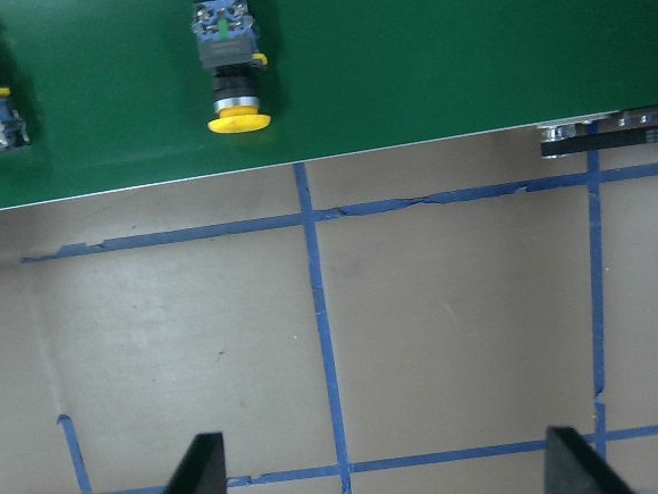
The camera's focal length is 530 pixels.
What depth would a depth sensor at the camera report for point <644, 126>? (Unit: centimeters)
36.1

So how far away from us is point <285, 373> in this picture? (Unit: centimeters)
47.4

Tell me the distance from the viewpoint to point <297, 256>. (Unit: centimeters)
45.0

How far back from the lens is point <210, 343>? (Unit: centimeters)
46.9

Is point <508, 192> or is point <301, 56> the farther one from the camera?
point <508, 192>

